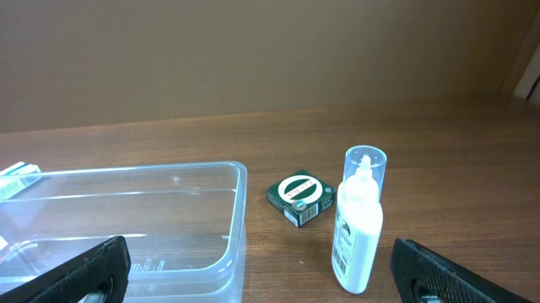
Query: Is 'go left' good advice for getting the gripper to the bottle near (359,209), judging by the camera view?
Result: No
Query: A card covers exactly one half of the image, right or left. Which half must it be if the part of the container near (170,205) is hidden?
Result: Left
